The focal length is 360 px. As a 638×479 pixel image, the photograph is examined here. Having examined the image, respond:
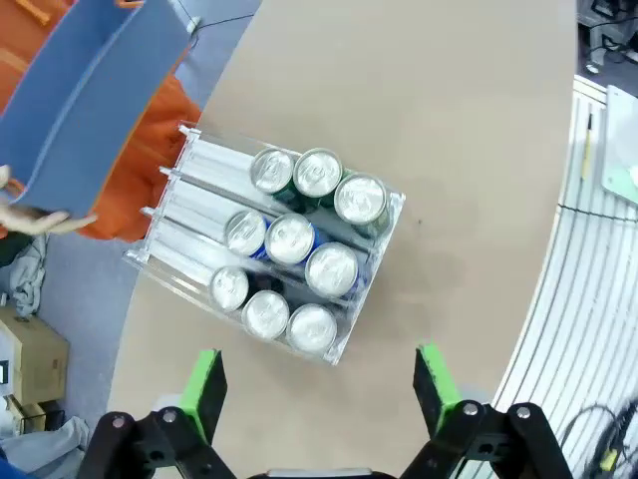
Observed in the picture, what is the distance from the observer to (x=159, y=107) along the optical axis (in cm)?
60.8

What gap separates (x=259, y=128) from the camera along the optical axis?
0.553 metres

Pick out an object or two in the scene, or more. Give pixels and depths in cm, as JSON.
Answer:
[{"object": "silver tops", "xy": [291, 240], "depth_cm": 36.6}]

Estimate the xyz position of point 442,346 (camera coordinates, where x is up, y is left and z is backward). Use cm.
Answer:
(-14.1, -16.3, -44.9)

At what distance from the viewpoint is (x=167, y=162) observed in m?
0.661

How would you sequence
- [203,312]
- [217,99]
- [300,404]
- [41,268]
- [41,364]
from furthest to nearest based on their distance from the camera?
[41,268], [41,364], [217,99], [203,312], [300,404]

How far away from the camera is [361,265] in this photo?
1.560 ft

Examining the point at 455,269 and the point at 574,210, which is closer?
the point at 455,269

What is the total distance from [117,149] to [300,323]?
10.83 inches

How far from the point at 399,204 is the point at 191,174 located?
34.0cm

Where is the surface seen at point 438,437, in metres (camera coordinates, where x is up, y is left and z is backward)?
(-0.053, -0.032, -0.084)

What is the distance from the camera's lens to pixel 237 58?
23.14 inches

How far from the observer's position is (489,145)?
46.6cm

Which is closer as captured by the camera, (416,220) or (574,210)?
(416,220)

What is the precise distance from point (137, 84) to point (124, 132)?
0.177 feet

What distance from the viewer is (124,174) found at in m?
0.594

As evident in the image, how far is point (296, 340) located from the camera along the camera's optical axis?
0.369 meters

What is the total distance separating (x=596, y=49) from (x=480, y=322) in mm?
1655
